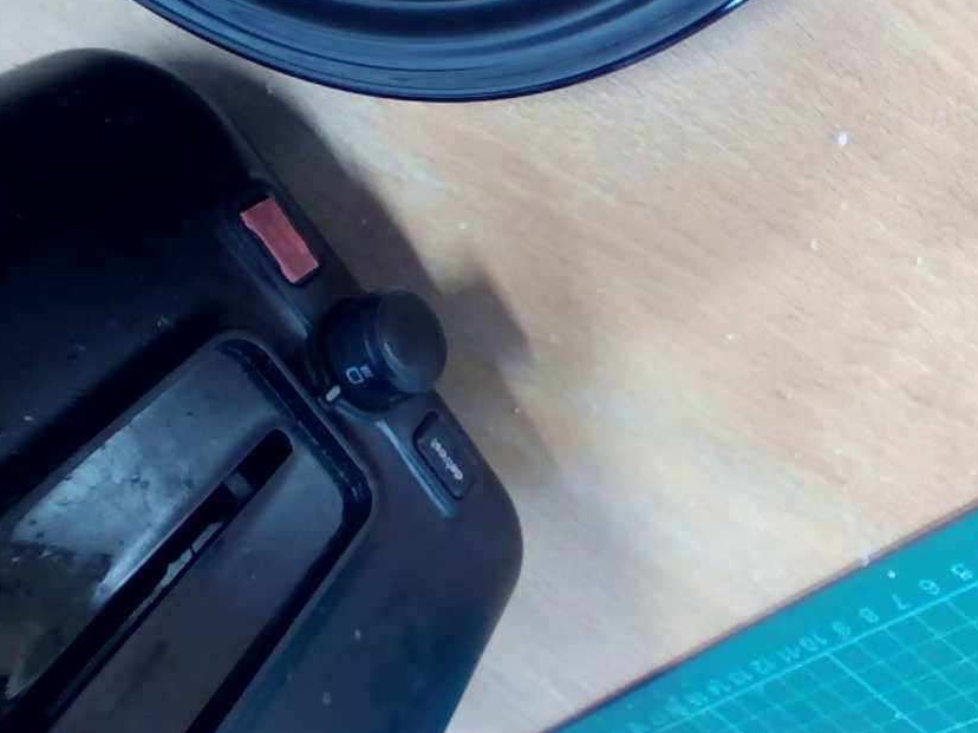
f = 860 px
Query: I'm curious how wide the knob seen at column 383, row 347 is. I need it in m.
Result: 0.037
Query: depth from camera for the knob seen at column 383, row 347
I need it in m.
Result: 0.258
